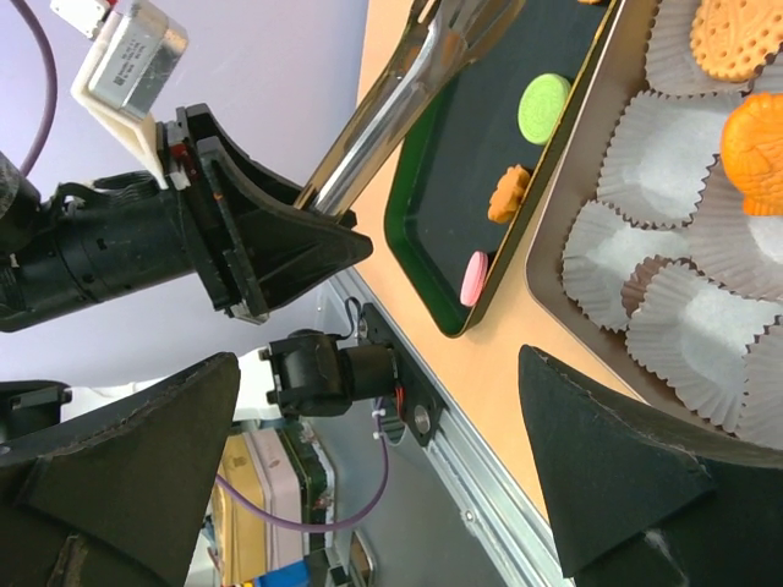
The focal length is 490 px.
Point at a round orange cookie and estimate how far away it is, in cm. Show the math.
Pixel: (751, 143)
Edge pixels: (751, 95), (751, 214)
Apparent size = 214 - 95 = 119 px
Actual size ≈ 4.6 cm
Distance from the camera = focal length * actual size / apparent size = 490 * 4.6 / 119 = 18.9 cm
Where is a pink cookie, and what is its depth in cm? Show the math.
Pixel: (480, 262)
Edge pixels: (467, 306), (481, 252)
Apparent size = sqrt((481 - 467)^2 + (306 - 252)^2) = 56 px
Actual size ≈ 4.4 cm
Distance from the camera = focal length * actual size / apparent size = 490 * 4.4 / 56 = 38.5 cm
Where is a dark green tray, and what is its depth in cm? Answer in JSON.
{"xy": [460, 147], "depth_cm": 42.0}
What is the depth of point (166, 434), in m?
0.102
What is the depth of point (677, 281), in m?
0.233
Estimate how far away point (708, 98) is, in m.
0.208
